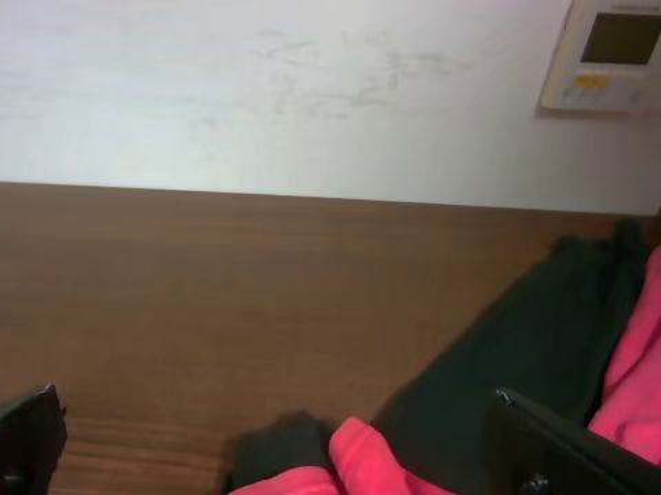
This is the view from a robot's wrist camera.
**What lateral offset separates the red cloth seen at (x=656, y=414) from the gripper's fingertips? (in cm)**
Right by 25.9 centimetres.

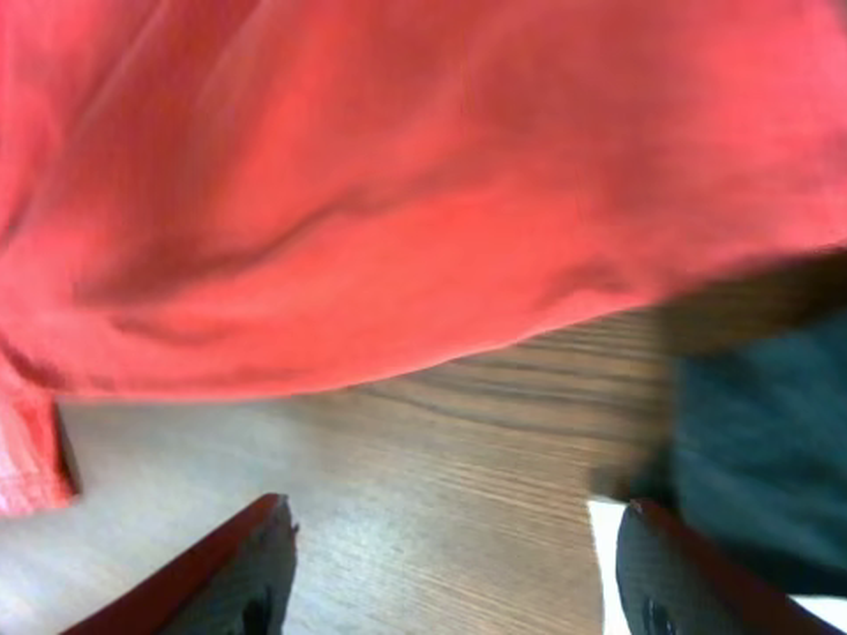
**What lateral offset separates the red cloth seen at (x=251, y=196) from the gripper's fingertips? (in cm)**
Left by 8.5 centimetres.

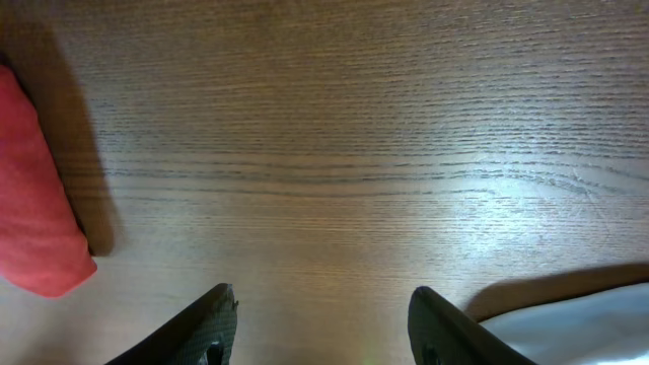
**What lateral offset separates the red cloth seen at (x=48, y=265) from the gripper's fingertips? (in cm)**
Left by 19.4 centimetres.

